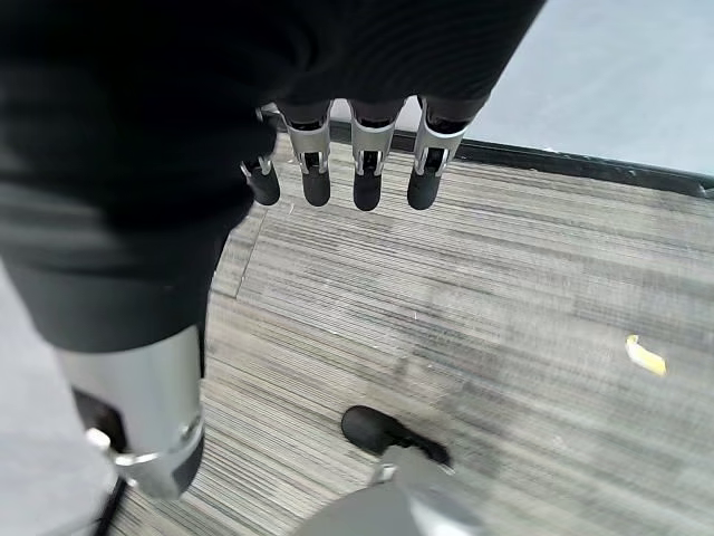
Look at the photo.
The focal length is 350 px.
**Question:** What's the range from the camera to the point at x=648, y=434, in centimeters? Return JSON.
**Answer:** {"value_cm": 48.6}

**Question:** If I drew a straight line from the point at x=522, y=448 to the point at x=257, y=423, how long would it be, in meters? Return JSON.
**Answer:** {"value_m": 0.464}

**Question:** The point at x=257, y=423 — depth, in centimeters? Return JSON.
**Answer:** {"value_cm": 68.9}

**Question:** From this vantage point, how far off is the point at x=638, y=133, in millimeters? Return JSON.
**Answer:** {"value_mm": 503}

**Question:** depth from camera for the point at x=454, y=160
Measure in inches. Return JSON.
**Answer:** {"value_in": 24.4}

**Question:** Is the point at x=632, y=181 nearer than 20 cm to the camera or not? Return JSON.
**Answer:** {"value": false}

